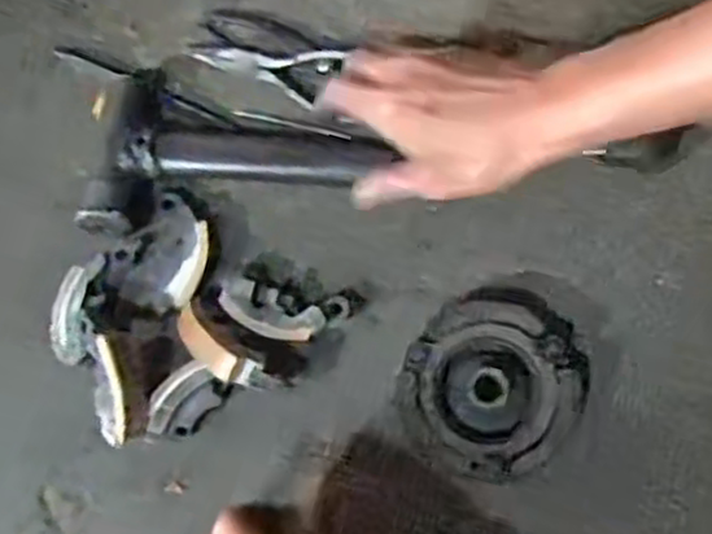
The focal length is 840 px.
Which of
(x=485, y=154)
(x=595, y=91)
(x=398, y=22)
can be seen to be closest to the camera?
(x=595, y=91)

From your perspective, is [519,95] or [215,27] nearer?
[519,95]

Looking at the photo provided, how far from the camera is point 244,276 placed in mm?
512

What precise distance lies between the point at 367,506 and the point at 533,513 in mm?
94

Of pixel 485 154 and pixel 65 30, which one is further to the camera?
pixel 65 30

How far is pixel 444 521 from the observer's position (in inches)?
18.56

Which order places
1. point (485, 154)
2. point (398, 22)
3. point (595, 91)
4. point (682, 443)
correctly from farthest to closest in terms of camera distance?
point (398, 22), point (682, 443), point (485, 154), point (595, 91)

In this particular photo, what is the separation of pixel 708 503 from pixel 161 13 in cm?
46.8

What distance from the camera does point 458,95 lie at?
418 millimetres

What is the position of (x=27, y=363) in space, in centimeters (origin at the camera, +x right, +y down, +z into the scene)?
(-19.5, 5.8, 51.3)

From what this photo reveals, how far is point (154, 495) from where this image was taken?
487 millimetres

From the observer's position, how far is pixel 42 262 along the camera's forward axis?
528 mm

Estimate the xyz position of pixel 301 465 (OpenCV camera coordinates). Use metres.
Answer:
(-0.031, 0.114, 0.486)

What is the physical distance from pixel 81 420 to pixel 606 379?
0.310 meters

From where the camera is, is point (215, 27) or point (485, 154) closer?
point (485, 154)

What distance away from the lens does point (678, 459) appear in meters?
0.474

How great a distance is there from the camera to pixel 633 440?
1.574 ft

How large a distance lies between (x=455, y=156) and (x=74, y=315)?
0.246 metres

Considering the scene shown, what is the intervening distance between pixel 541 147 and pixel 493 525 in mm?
216

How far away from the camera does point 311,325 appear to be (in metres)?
0.493

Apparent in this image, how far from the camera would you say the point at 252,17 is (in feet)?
1.892

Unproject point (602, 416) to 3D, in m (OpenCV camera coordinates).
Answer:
(0.144, 0.088, 0.484)

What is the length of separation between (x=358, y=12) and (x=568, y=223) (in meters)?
0.204
